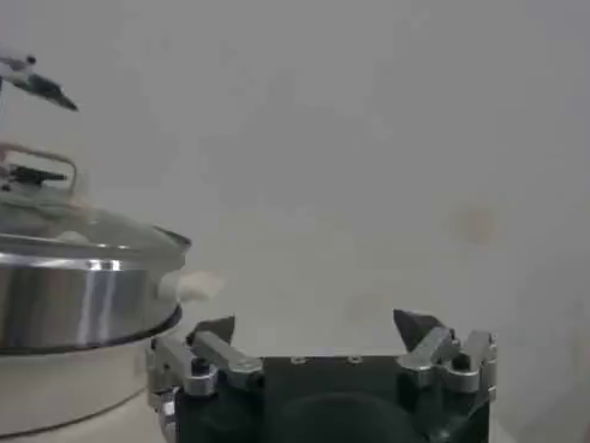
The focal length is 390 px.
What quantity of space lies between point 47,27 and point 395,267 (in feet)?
2.428

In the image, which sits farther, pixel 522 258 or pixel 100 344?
pixel 522 258

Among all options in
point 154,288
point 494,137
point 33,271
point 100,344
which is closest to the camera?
point 33,271

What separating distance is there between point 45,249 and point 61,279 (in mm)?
22

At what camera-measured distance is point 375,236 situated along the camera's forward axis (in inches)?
25.84

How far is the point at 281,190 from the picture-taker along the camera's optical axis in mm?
665

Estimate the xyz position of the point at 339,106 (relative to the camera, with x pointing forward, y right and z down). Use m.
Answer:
(0.654, 0.074, -0.191)

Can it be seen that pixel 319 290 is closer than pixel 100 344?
No

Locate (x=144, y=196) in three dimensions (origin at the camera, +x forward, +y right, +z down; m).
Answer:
(0.682, -0.261, -0.043)

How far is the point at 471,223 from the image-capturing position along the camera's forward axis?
2.129 ft

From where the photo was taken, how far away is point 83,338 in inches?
10.53

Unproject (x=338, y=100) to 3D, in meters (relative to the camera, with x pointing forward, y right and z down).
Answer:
(0.654, 0.072, -0.201)

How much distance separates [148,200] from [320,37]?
401mm

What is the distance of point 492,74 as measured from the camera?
64.0 centimetres

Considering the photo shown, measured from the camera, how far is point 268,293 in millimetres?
666

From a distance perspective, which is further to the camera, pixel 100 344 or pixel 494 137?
pixel 494 137

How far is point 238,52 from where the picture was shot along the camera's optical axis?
66.4cm

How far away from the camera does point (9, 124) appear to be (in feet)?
2.272

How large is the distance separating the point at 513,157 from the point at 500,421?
1.472 ft

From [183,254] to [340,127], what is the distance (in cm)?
39.6

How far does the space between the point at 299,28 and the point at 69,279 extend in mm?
559

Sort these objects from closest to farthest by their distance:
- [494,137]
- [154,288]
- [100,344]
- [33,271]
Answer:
[33,271]
[100,344]
[154,288]
[494,137]

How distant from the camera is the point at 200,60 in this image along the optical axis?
0.672 metres
